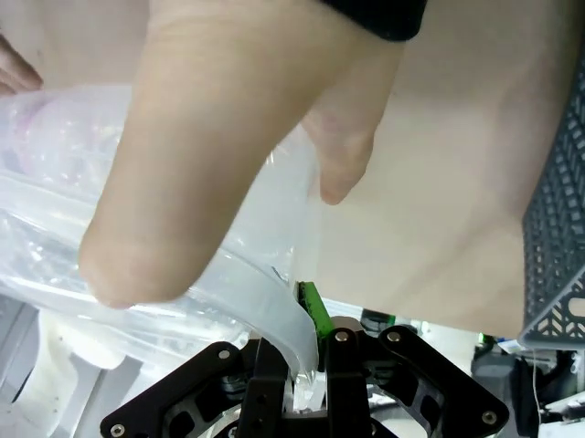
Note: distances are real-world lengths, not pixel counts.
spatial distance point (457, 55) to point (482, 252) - 23.3 cm
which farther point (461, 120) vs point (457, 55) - point (461, 120)
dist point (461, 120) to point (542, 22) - 10.6 cm
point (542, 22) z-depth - 14.2 cm
